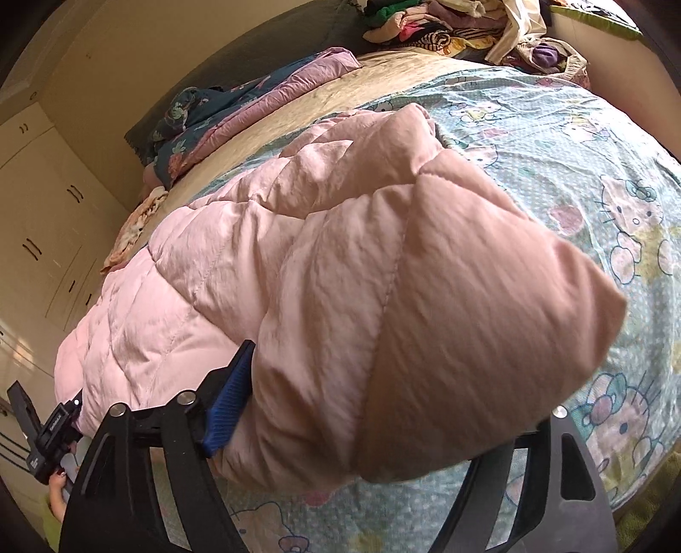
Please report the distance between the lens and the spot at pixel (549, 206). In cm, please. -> 14.6 centimetres, roughly.
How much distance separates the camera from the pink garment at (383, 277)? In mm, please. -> 59 millimetres from the camera.
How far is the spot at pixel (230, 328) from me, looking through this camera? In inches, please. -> Looks like 4.4 inches.
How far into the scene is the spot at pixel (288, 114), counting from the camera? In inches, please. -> 30.5 inches, roughly.
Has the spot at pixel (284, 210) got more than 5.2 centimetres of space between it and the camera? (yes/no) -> Yes
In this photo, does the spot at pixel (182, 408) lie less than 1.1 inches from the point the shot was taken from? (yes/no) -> No
